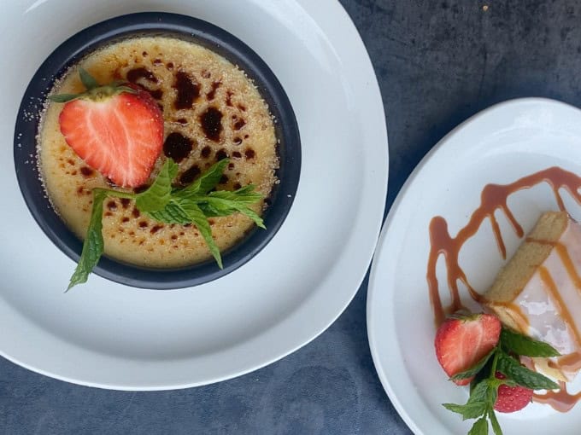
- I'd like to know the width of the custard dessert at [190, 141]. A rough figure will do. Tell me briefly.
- The width across the custard dessert at [190, 141] works out to 10 centimeters.
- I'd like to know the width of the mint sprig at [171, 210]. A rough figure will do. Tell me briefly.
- The width across the mint sprig at [171, 210] works out to 5 centimeters.
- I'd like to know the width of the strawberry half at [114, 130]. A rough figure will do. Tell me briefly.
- The width across the strawberry half at [114, 130] works out to 4 centimeters.
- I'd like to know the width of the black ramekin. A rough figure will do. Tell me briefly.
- The width across the black ramekin works out to 12 centimeters.
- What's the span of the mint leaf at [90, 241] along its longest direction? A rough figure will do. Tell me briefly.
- Tip to tip, the mint leaf at [90, 241] measures about 4 centimeters.
